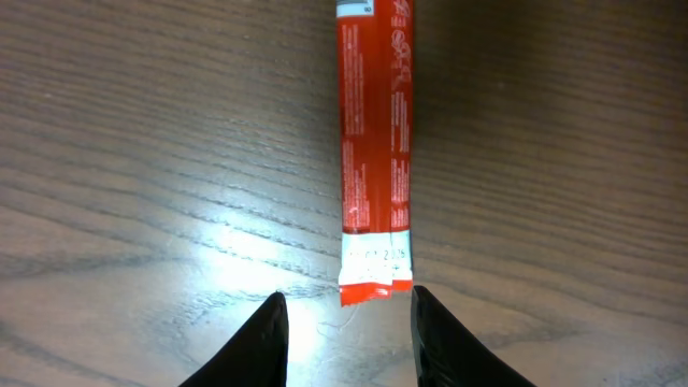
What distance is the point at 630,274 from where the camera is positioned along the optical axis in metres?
0.161

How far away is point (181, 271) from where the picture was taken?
0.157 meters

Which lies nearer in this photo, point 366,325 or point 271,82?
point 271,82

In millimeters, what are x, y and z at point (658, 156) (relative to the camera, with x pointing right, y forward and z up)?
(137, 149, 15)

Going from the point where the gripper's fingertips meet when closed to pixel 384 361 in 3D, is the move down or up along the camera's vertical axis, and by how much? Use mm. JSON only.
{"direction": "down", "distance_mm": 48}

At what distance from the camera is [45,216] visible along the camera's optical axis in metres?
0.151

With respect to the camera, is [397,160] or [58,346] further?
[58,346]

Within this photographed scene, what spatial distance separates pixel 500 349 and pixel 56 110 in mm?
225

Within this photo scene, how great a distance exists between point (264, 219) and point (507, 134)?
0.110 meters

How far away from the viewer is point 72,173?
0.147 metres

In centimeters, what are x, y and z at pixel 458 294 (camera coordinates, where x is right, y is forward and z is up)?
(5.5, 16.2, -4.7)

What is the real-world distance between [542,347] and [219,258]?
160 millimetres

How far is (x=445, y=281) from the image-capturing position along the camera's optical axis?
0.526 feet

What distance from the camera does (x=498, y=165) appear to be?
5.87 inches

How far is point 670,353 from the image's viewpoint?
17.0 centimetres

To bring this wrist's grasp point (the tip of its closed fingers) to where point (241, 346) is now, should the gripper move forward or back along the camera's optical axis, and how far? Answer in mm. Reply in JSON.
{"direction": "back", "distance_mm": 31}

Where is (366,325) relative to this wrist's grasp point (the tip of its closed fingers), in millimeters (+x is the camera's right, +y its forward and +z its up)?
(12, 70, -28)

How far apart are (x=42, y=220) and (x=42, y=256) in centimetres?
1.7

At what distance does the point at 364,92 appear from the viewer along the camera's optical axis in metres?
0.133

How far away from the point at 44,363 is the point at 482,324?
210 millimetres

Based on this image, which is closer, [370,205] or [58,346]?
[370,205]

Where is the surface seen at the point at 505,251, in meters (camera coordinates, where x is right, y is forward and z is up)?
(0.075, 0.157, -0.027)

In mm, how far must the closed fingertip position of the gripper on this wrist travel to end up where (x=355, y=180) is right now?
62

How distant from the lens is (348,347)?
16.7 centimetres

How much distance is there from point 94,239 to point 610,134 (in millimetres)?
229
